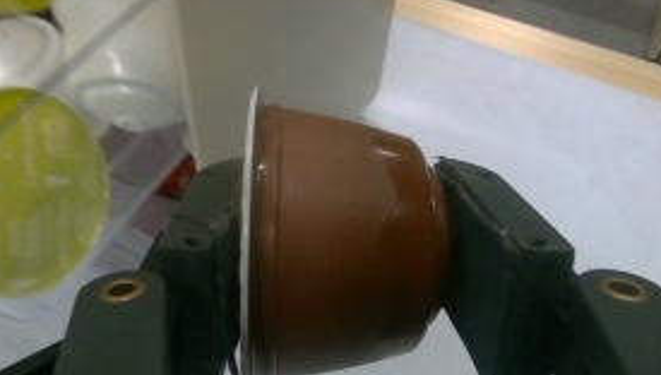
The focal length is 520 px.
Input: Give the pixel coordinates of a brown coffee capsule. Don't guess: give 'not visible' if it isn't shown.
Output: 342,243
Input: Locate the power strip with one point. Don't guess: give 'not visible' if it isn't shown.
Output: not visible
